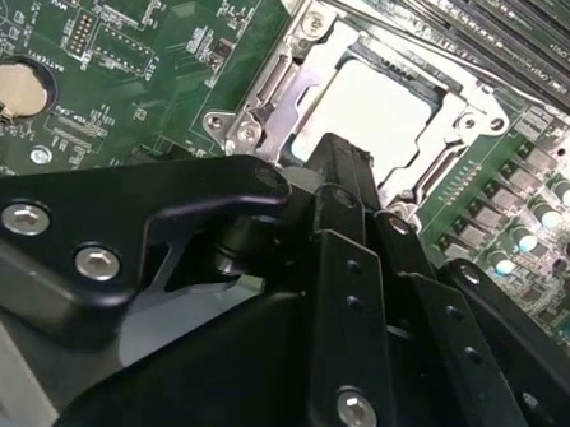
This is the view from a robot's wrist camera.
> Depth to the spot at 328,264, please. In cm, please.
Its depth is about 9.0 centimetres.
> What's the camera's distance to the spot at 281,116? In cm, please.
Somewhere near 18.6 centimetres.
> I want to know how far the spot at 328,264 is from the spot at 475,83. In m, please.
Around 0.129 metres.
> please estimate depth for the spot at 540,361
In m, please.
Approximately 0.096 metres.
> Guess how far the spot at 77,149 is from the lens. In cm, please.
Estimated at 20.1 centimetres.
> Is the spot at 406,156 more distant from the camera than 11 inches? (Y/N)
N
